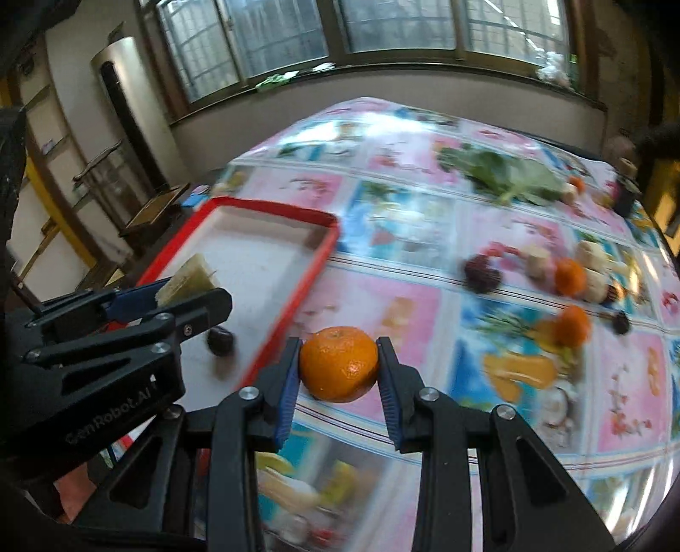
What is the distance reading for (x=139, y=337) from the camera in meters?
0.072

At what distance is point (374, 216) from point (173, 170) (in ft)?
5.920

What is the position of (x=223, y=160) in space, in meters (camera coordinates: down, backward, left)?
(-0.813, -1.524, 0.774)

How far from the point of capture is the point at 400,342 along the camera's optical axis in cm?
19.0

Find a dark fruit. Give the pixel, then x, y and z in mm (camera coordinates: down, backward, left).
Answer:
[220,340], at (48, -190, 93)

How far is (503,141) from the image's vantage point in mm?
331

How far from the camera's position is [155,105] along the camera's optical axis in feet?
3.786

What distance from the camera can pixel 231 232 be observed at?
30.4 cm

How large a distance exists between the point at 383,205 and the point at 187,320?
0.245 meters

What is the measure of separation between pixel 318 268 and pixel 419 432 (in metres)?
0.171

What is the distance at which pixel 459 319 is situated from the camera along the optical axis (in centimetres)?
19.1

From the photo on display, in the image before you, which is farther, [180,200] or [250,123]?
[250,123]

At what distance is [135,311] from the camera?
0.335 ft

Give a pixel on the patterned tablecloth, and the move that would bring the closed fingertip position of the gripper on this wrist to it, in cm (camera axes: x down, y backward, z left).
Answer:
[370,306], offset (-1.5, -8.7, -2.6)

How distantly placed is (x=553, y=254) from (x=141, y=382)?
1.087 feet

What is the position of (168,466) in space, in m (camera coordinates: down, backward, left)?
(0.048, -0.043, 0.043)

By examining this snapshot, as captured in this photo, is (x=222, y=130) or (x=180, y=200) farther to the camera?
(x=222, y=130)

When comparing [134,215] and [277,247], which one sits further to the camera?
[134,215]

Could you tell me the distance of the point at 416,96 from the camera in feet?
3.005
